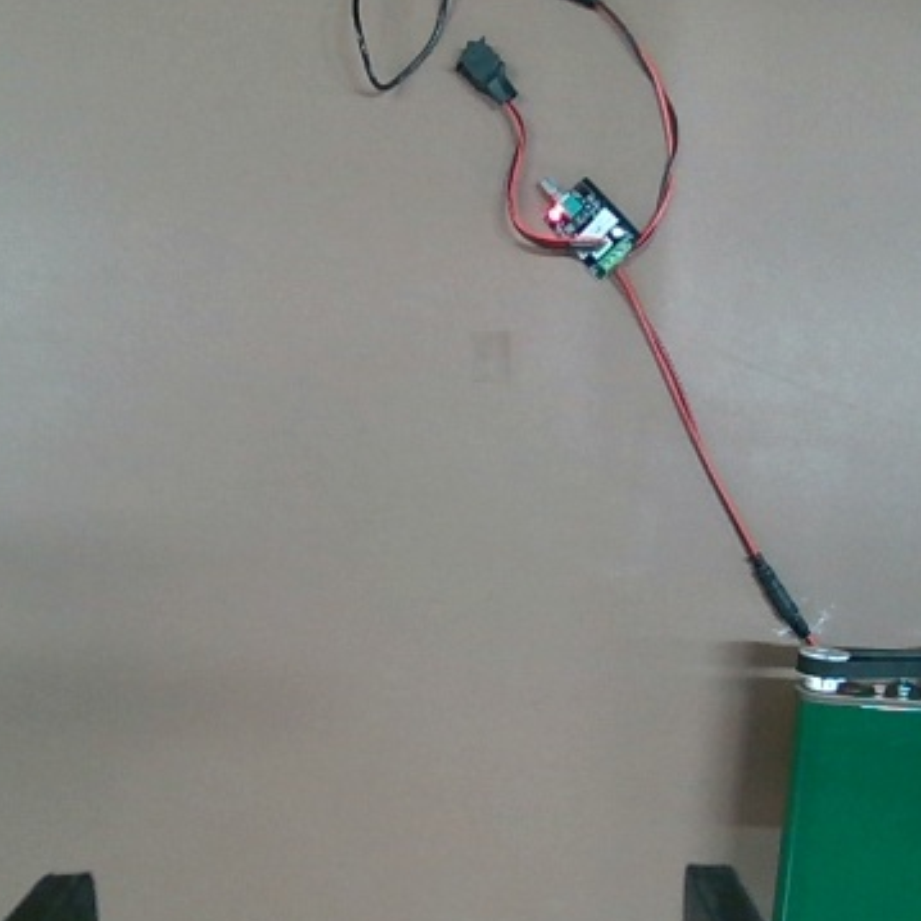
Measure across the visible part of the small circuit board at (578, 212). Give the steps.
True span ≈ 6.0 cm
Endpoints: (552, 185), (623, 260)
Apparent span = √((623 − 552)² + (260 − 185)²) = 103 px
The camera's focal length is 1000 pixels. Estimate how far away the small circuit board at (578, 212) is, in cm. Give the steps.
Depth = focal length × true span / apparent span = 1000 × 6.0 / 103 = 58.3 cm
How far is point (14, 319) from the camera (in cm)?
57.8
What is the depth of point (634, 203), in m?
0.58
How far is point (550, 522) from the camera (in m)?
0.60
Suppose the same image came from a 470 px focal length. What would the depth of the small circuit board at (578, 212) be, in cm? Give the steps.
Depth = focal length × true span / apparent span = 470 × 6.0 / 103 = 27.4 cm
